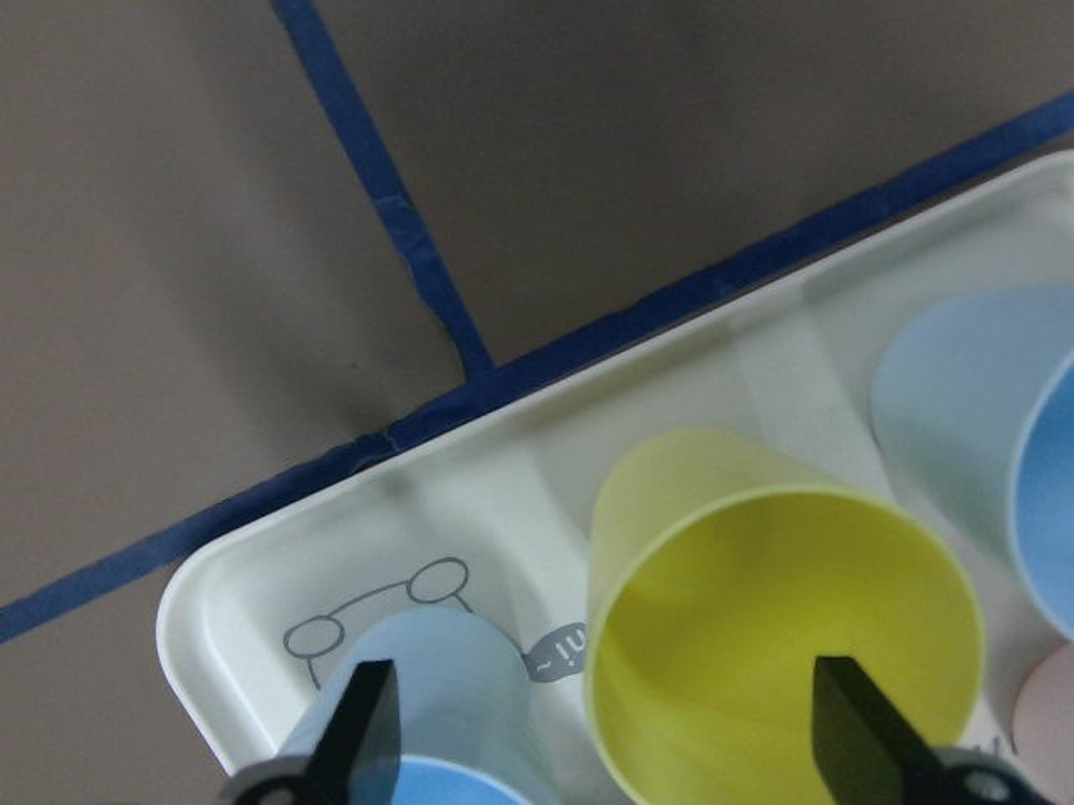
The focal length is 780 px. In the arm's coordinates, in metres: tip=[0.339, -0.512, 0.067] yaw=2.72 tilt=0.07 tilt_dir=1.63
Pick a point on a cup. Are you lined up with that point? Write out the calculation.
Cup: pixel (740, 566)
Spot straight below the gripper: (602, 684)
Error right in the picture ≈ 0.045 m
Error up in the picture ≈ 0.000 m
Picture right, in the arm's axes = (cos(yaw), sin(yaw)) = (cos(2.72), sin(2.72)) = (-0.912, 0.409)
Picture up, in the arm's axes = (-sin(yaw), cos(yaw)) = (-0.409, -0.912)
Move = error right · picture right + error up · picture up = 0.045 · (-0.912, 0.409) + 0.000 · (-0.409, -0.912) = (-0.041, 0.018) m
Target = tip + move = (0.339, -0.512) + (-0.041, 0.018) = (0.298, -0.494) m
Length of the move = √((-0.041)² + 0.018²) = 0.045 m
Lined up (within 0.02 m)? 0.045 ≥ 0.02, so no
